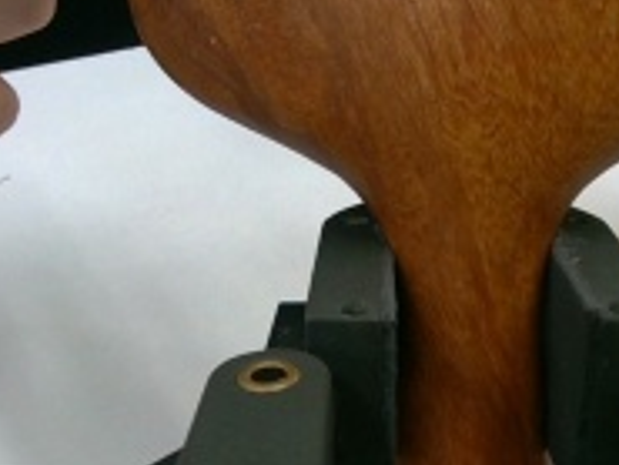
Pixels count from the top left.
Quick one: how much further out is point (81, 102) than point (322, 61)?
36.7 cm

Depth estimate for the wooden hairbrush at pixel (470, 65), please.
8.4 cm

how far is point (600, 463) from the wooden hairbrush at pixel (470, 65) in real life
4.8 cm

